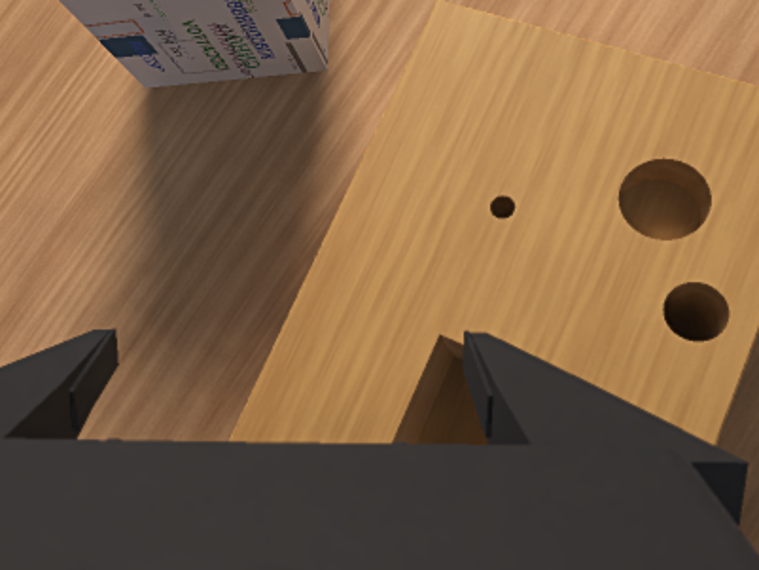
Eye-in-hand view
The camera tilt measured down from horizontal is 73 degrees.
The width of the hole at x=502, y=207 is 0.5 centimeters.
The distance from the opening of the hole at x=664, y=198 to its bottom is 1.3 centimeters.
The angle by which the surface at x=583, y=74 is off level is 0 degrees.
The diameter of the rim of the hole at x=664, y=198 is 1.8 centimeters.
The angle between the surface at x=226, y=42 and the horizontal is 90 degrees.
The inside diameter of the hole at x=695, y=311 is 1.2 centimeters.
